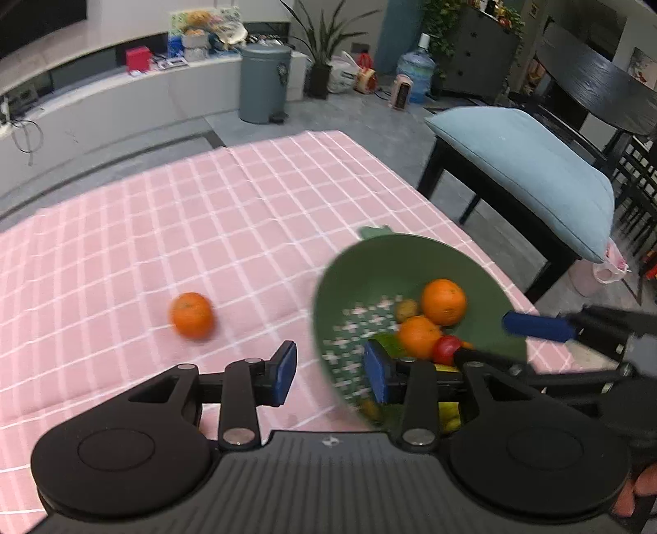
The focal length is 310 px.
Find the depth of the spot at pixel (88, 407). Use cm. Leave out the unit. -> 20.0
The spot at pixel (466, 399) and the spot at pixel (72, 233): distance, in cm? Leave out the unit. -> 48.0
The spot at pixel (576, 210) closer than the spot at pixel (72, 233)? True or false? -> False
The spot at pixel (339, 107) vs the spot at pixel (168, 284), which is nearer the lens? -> spot at pixel (168, 284)
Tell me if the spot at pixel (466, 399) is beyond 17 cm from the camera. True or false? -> False
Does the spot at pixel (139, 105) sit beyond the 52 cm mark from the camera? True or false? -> True
